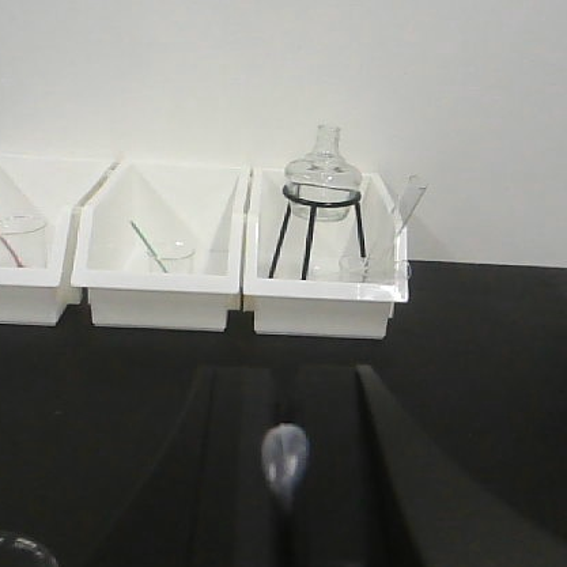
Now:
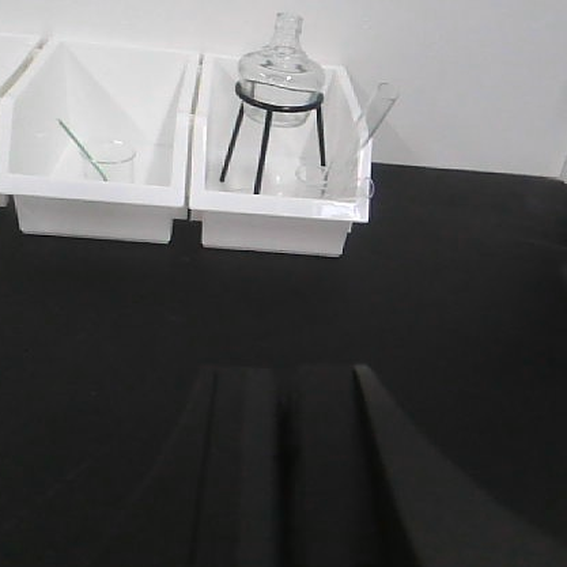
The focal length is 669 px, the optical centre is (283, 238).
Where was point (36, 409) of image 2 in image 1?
[110, 469]
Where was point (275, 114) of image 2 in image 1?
[318, 210]
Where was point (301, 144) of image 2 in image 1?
[342, 243]
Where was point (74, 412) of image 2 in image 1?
[144, 471]
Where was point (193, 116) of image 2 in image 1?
[246, 215]
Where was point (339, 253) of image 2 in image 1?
[382, 336]
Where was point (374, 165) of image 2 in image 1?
[413, 260]
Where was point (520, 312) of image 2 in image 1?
[560, 385]
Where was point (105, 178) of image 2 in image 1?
[168, 272]
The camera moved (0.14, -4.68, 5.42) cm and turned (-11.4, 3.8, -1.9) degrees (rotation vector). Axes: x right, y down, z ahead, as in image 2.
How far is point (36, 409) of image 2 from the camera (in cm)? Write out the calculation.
In image 1: (110, 469)
Lens distortion: small
Without the rotation = (110, 469) rotated by (11.4, -3.8, 1.9) degrees = (66, 324)
Parallax in y = 324 - 409 = -85 px
Pixels from centre = 324 - 238 = 86 px
Depth = (focal length * move down - pixels from centre * move ahead) / parallax = (669 * (-4.68) - 86 * 5.42) / (-85) = (-3130.92 - 466.12) / (-85) = -3597.04 / (-85) = 42.3 cm
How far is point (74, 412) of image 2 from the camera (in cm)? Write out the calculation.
In image 1: (144, 471)
Lens distortion: small
Without the rotation = (144, 471) rotated by (11.4, -3.8, 1.9) degrees = (99, 327)
Parallax in y = 327 - 412 = -85 px
Pixels from centre = 327 - 238 = 89 px
Depth = (focal length * move down - pixels from centre * move ahead) / parallax = (669 * (-4.68) - 89 * 5.42) / (-85) = (-3130.92 - 482.38) / (-85) = -3613.3 / (-85) = 42.5 cm
